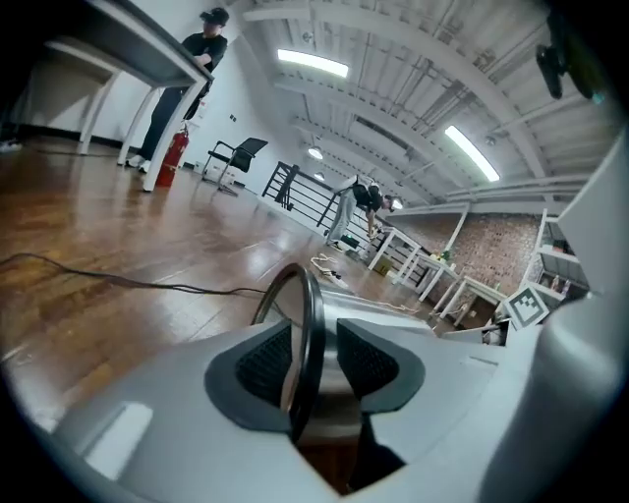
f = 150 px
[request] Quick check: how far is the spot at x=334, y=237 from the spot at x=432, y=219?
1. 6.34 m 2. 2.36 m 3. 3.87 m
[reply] 3. 3.87 m
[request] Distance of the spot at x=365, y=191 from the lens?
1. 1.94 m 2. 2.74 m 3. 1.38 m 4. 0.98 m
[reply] 1. 1.94 m
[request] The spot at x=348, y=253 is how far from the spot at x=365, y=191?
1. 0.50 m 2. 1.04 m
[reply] 2. 1.04 m
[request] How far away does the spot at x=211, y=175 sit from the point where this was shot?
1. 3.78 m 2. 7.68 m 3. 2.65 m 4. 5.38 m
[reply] 3. 2.65 m
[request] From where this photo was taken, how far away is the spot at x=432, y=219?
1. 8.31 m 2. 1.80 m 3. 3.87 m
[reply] 3. 3.87 m
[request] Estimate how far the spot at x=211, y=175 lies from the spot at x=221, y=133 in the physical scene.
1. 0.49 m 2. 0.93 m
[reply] 2. 0.93 m
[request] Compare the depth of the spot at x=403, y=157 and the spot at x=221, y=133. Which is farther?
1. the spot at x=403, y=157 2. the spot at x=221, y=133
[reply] 1. the spot at x=403, y=157
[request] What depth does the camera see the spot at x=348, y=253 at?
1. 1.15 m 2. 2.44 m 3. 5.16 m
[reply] 2. 2.44 m
